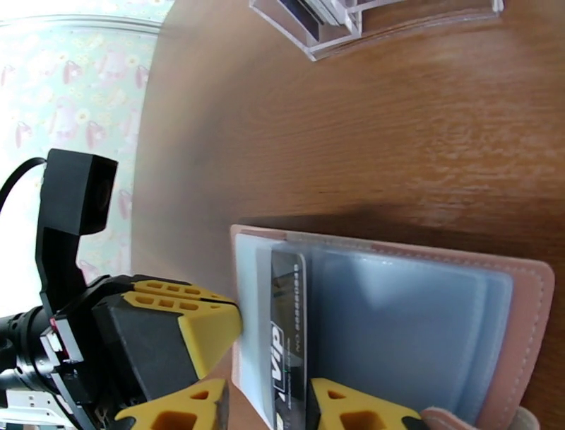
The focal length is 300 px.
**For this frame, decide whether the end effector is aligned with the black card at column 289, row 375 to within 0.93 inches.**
Yes

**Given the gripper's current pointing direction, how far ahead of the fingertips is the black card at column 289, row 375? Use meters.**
0.009 meters

